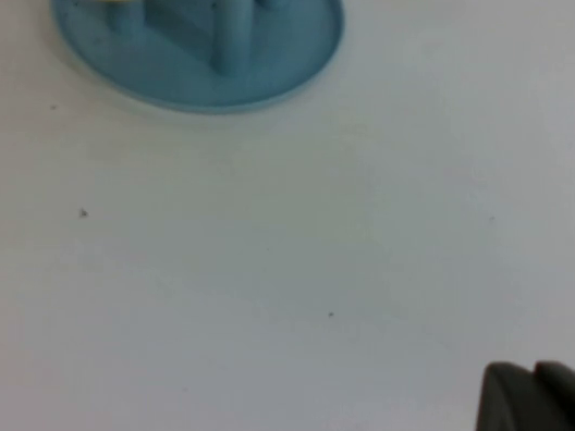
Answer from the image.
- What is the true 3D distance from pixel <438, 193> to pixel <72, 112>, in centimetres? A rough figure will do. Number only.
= 22
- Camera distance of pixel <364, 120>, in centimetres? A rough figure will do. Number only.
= 41
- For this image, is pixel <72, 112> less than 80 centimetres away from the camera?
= yep
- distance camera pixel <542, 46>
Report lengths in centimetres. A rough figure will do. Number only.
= 47
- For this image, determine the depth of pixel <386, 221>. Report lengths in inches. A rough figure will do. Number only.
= 15
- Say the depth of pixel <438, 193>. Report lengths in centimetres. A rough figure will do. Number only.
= 39
